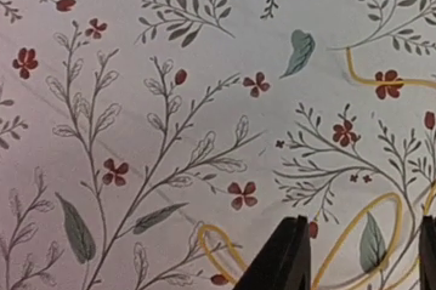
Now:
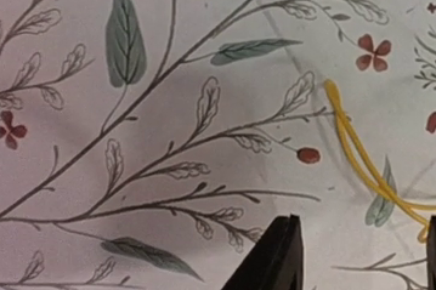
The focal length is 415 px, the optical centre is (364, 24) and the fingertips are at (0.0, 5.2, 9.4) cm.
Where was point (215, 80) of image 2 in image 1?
[140, 244]
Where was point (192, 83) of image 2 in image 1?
[126, 249]
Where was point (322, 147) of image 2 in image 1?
[227, 272]
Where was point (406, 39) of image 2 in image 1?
[265, 175]
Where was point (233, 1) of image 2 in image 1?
[134, 189]
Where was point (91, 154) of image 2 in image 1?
out of view
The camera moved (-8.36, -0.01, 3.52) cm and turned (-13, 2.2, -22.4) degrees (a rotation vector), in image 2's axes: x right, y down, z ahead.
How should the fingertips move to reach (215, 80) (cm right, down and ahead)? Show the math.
In image 1: (140, 244)
Lens distortion: too large to triangulate
Depth by eye: about 12.4 cm
Right of the camera: about -4.7 cm
Down from the camera: about 1.8 cm
Offset = (right, down, depth) - fingertips = (-4.7, 1.8, 12.4) - (0.0, 5.2, 9.4) = (-4.7, -3.4, 3.0) cm
Between the fingers? no
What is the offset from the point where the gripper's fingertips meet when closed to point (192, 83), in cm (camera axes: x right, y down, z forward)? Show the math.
In image 1: (126, 249)
Lens distortion: too large to triangulate
Depth by eye: about 12.2 cm
Right of the camera: about -5.4 cm
Down from the camera: about 1.8 cm
Offset = (right, down, depth) - fingertips = (-5.4, 1.8, 12.2) - (0.0, 5.2, 9.4) = (-5.4, -3.4, 2.8) cm
Between the fingers? no
